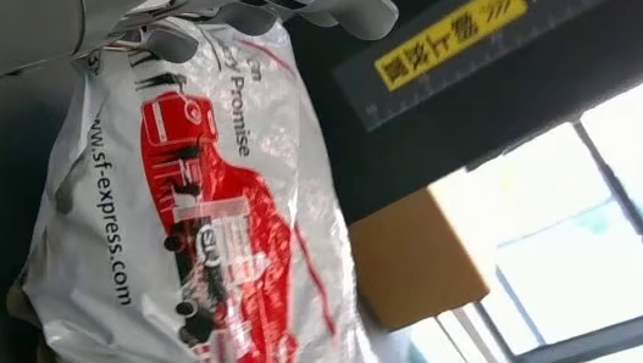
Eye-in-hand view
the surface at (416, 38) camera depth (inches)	13.7
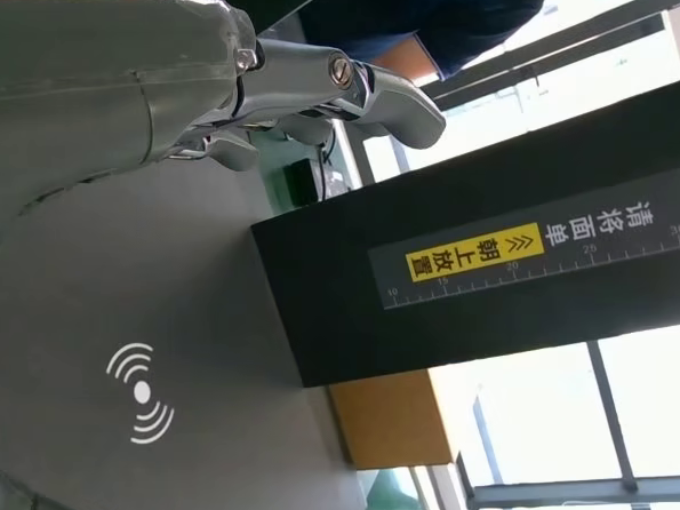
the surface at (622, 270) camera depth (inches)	13.4
